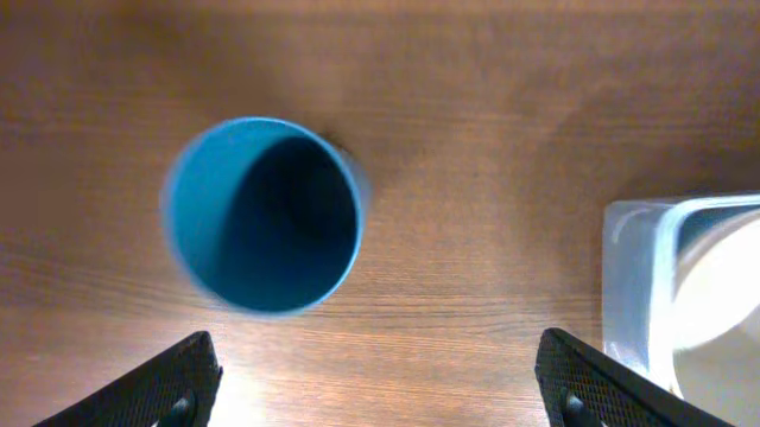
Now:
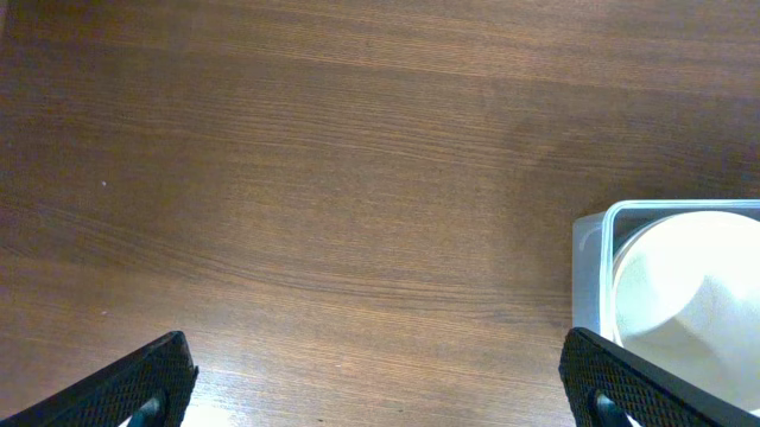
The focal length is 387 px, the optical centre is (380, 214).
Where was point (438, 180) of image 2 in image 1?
[423, 165]
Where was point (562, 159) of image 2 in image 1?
[589, 123]
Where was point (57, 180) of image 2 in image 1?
out of view
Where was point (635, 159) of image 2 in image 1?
[691, 115]
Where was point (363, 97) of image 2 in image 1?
[312, 57]
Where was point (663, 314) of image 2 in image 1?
[721, 323]
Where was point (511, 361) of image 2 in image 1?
[525, 379]
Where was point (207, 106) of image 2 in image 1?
[106, 88]
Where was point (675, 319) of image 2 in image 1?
[738, 329]
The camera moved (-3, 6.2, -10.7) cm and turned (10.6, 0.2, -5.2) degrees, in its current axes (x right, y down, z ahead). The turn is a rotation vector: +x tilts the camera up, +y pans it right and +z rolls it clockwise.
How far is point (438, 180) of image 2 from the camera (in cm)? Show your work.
Same point in image 1: (423, 165)
Lens distortion: small
With the camera's turn undone = (423, 165) rotated by (-10.6, -0.2, 5.2) degrees = (422, 241)
Disparity in y = 241 - 180 = 61 px
Pixels from centre = 241 - 214 = 27 px
Depth = (focal length × move down - pixels from centre × move ahead) / disparity = (387 × 6.2 - 27 × (-10.7)) / 61 = (2399.4 - (-288.9)) / 61 = 2688.3 / 61 = 44.1 cm
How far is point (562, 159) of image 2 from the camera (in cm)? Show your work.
Same point in image 1: (589, 123)
Lens distortion: small
With the camera's turn undone = (589, 123) rotated by (-10.6, -0.2, 5.2) degrees = (587, 215)
Disparity in y = 215 - 159 = 56 px
Pixels from centre = 215 - 214 = 1 px
Depth = (focal length × move down - pixels from centre × move ahead) / disparity = (387 × 6.2 - 1 × (-10.7)) / 56 = (2399.4 - (-10.7)) / 56 = 2410.1 / 56 = 43.0 cm
